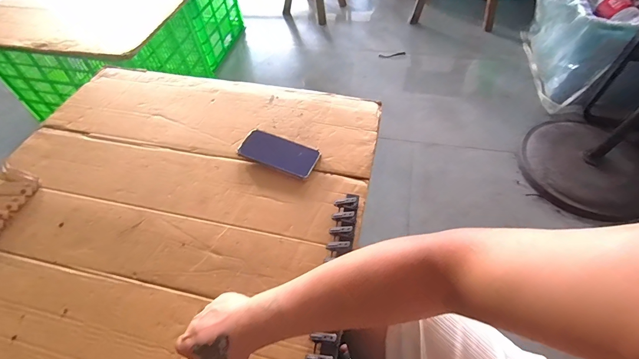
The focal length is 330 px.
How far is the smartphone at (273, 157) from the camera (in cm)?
66.9
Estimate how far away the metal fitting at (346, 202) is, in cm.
59.7
